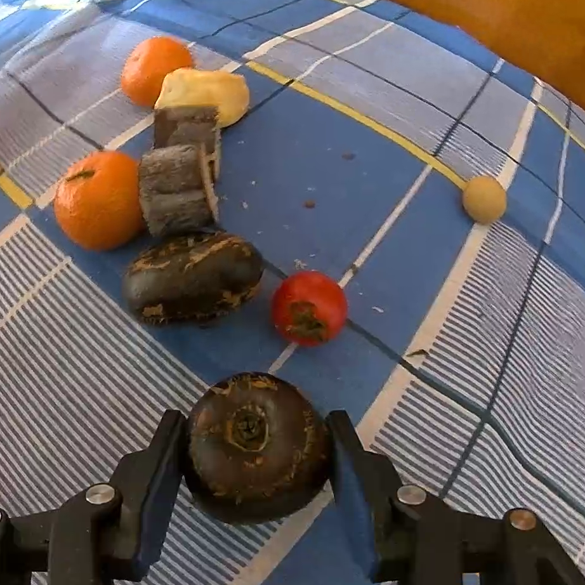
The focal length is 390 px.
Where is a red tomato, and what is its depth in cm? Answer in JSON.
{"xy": [309, 308], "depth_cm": 12.4}
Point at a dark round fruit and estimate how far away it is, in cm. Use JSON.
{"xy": [260, 447], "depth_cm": 10.0}
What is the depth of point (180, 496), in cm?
11.8
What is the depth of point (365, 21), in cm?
24.5
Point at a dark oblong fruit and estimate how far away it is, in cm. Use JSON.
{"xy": [193, 277], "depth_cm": 11.0}
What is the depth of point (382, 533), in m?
0.068
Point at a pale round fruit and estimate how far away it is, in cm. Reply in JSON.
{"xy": [483, 198], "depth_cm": 16.0}
